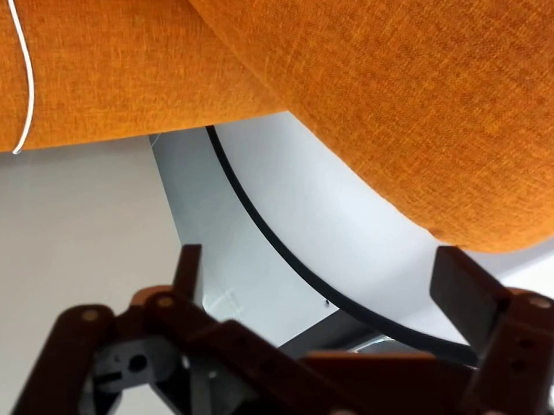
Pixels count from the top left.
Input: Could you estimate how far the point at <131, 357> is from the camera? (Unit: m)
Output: 0.110 m
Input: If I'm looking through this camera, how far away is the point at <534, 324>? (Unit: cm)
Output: 11.0 cm
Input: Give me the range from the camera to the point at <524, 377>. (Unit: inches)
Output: 3.3 in
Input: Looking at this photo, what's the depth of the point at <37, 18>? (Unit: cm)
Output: 36.5 cm
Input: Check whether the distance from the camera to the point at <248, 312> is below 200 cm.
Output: yes
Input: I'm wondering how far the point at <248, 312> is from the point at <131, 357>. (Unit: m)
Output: 0.911 m
